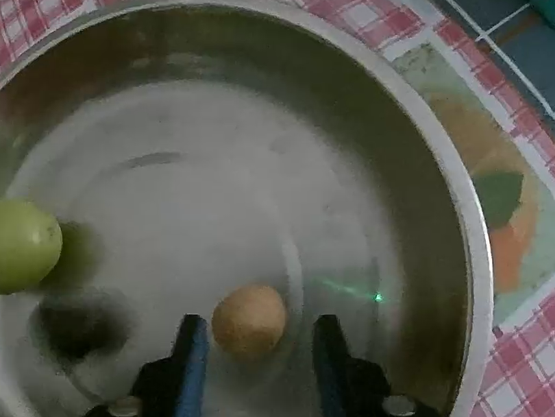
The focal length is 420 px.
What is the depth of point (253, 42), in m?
0.153
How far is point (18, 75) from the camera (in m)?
0.156
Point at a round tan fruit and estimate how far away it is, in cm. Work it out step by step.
Pixel: (248, 321)
Edges: (220, 346), (282, 298)
Size in pixels = sqrt((282 - 220)^2 + (346 - 298)^2) = 78 px
Physical size ≈ 2.6 cm
Depth = focal length * physical size / size in pixels = 420 * 2.6 / 78 = 14.0 cm
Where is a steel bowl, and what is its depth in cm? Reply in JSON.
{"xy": [458, 187], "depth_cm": 12.0}
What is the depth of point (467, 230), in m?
0.118
